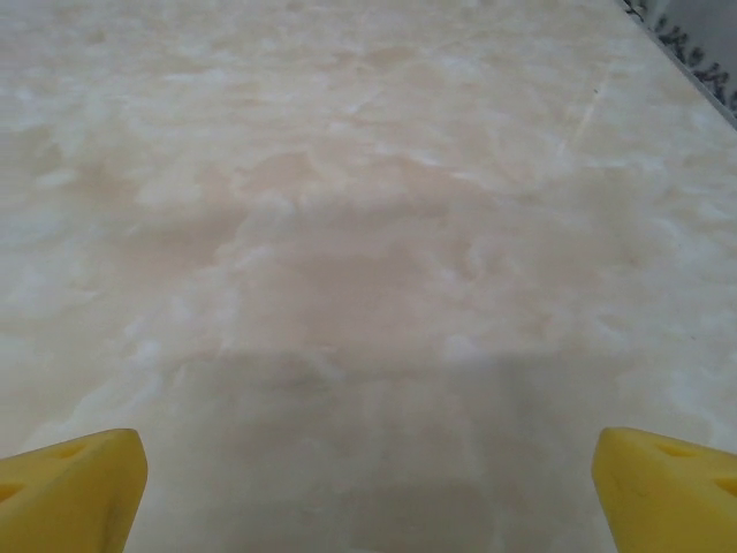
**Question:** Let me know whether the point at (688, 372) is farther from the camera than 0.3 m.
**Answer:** Nope.

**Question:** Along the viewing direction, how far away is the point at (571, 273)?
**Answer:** The image puts the point at (571, 273) at a depth of 0.189 m.

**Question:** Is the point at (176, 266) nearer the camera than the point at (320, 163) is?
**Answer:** Yep.

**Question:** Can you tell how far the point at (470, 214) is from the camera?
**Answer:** The distance between the camera and the point at (470, 214) comes out to 0.207 m.

